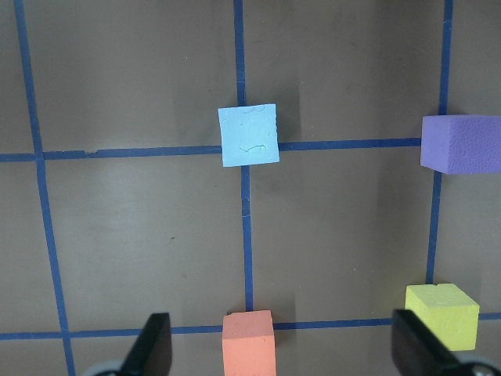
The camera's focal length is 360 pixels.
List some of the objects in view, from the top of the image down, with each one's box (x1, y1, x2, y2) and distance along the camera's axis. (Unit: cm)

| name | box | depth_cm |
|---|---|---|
| light blue foam block | [218, 104, 279, 167] | 37.3 |
| purple foam block | [421, 115, 501, 174] | 37.7 |
| yellow foam block | [405, 284, 479, 351] | 41.8 |
| orange foam block | [222, 310, 276, 376] | 41.8 |

